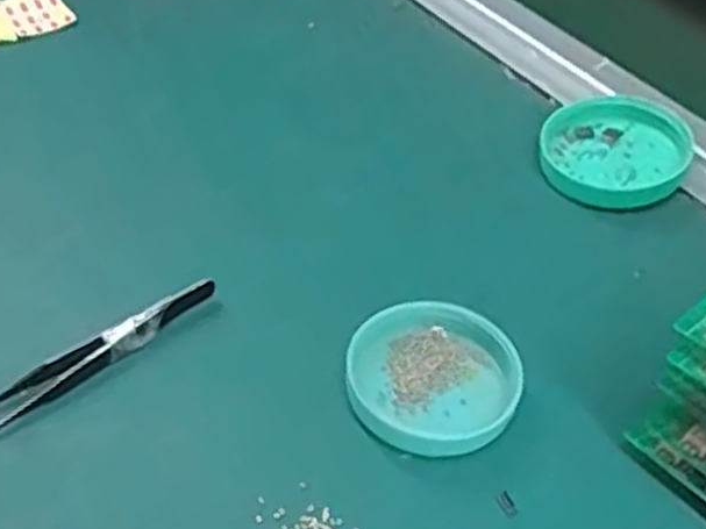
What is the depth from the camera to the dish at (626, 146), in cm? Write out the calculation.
Edges: (537, 153), (695, 153)
True span across the line of sight ≈ 7.5 cm
Apparent span = 695 − 537 = 158 px
Focal length ≈ 920 px
Distance from the camera = focal length × true span / apparent span = 920 × 7.5 / 158 = 43.7 cm
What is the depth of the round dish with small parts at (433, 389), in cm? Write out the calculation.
Edges: (344, 376), (524, 376)
True span across the line of sight ≈ 6.8 cm
Apparent span = 524 − 344 = 180 px
Distance from the camera = focal length × true span / apparent span = 920 × 6.8 / 180 = 34.8 cm
